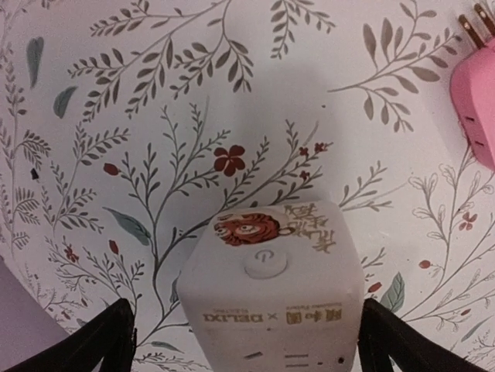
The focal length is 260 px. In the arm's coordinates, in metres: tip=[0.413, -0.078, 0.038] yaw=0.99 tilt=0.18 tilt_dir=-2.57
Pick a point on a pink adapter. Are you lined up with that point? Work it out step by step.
Pink adapter: pixel (468, 89)
Where the gripper would land: (246, 318)
Offset right in the picture ≈ 0.089 m
Offset up in the picture ≈ 0.090 m
Picture right, in the arm's axes = (cos(yaw), sin(yaw)) = (cos(0.99), sin(0.99)) = (0.549, 0.836)
Picture up, in the arm's axes = (-sin(yaw), cos(yaw)) = (-0.836, 0.549)
Move = offset right × picture right + offset up × picture up = 0.089 × (0.549, 0.836) + 0.090 × (-0.836, 0.549) = (-0.026, 0.124) m
Goal = tip + move = (0.413, -0.078) + (-0.026, 0.124) = (0.387, 0.046) m
Distance to move = √((-0.026)² + 0.124²) = 0.127 m
Lined up (within 0.02 m)? 0.127 ≥ 0.02, so no
